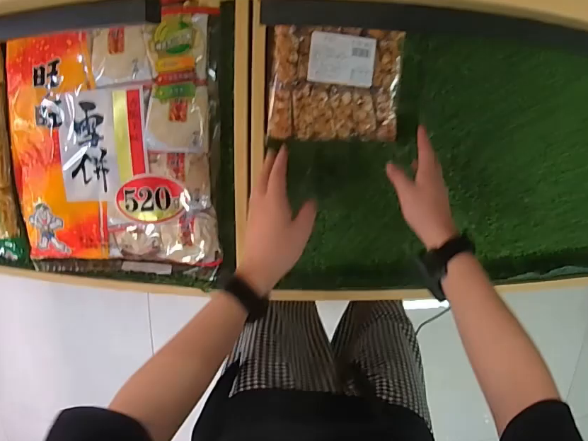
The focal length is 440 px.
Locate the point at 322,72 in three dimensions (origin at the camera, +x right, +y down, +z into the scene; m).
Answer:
(0.036, -0.180, 0.509)

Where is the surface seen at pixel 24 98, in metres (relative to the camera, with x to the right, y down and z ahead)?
(-0.392, -0.166, 0.522)

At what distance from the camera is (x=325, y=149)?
1.991 ft

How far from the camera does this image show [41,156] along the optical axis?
54.1 cm

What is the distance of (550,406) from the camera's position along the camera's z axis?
0.307 meters

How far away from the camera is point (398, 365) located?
28.81 inches

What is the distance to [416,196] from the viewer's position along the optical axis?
483 millimetres

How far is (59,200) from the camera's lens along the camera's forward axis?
0.559 m

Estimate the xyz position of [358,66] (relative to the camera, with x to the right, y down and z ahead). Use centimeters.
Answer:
(8.0, -18.7, 50.6)

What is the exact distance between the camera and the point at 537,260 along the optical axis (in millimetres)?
657

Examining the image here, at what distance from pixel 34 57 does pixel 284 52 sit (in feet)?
1.171

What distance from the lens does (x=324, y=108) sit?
0.533 meters

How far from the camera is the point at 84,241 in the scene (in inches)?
22.70
